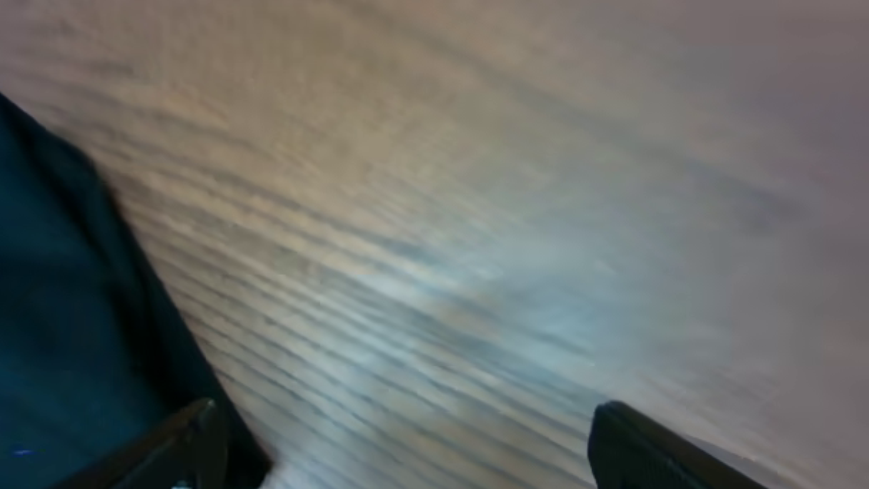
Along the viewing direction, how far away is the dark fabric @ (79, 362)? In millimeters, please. 201 millimetres
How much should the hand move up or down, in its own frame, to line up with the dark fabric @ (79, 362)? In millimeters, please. down 55 millimetres
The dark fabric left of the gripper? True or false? true
